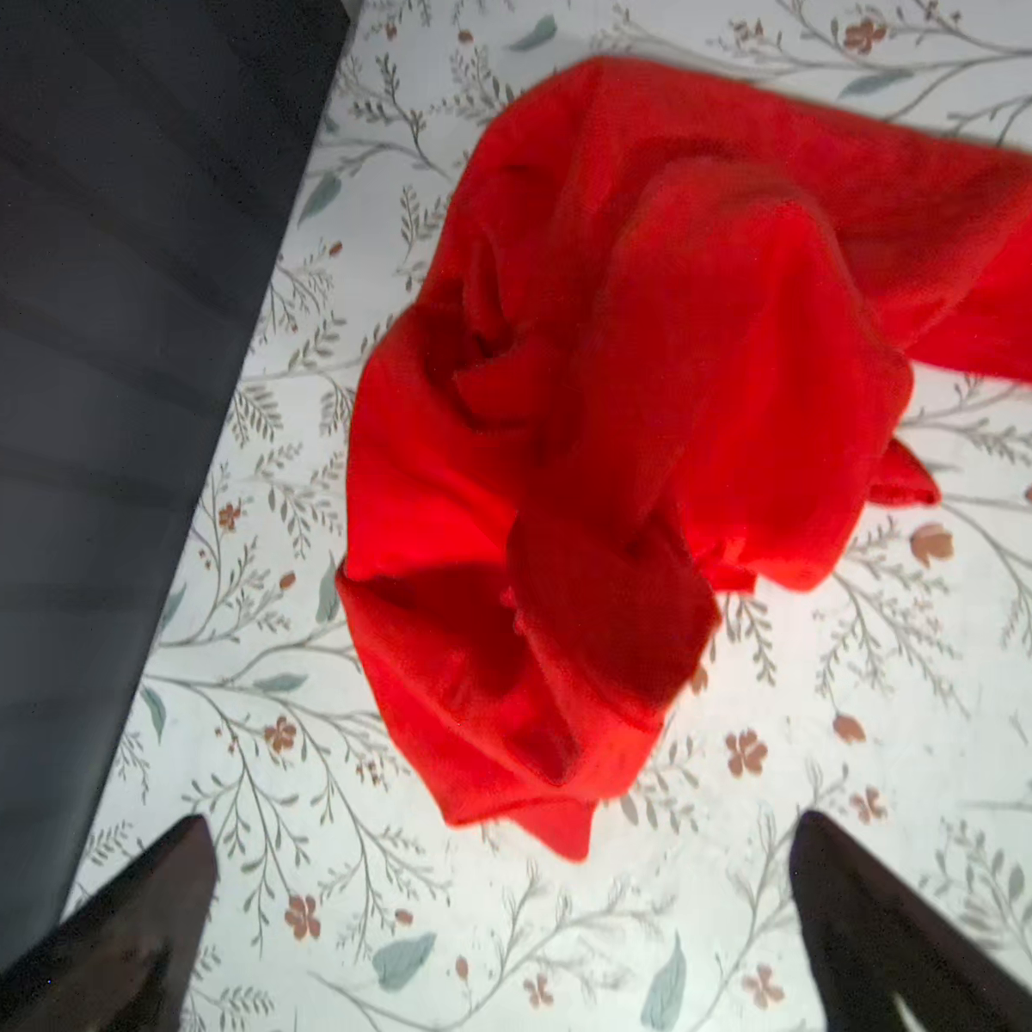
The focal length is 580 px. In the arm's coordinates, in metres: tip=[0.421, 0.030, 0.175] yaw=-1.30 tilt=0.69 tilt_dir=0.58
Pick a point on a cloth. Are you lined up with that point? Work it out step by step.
Cloth: pixel (612, 428)
Going straight down, the gripper lands at: (554, 759)
Offset right in the image ≈ 0.020 m
Offset up in the image ≈ 0.085 m
Image right, in the arm's axes = (cos(yaw), sin(yaw)) = (cos(-1.30), sin(-1.30)) = (0.267, -0.964)
Image up, in the arm's axes = (-sin(yaw), cos(yaw)) = (0.964, 0.267)
Move = offset right × image right + offset up × image up = 0.020 × (0.267, -0.964) + 0.085 × (0.964, 0.267) = (0.087, 0.003) m
New position = tip + move = (0.421, 0.030) + (0.087, 0.003) = (0.508, 0.033) m
Distance to move = √(0.087² + 0.003²) = 0.087 m
Lined up (within 0.02 m)? 0.087 ≥ 0.02, so no
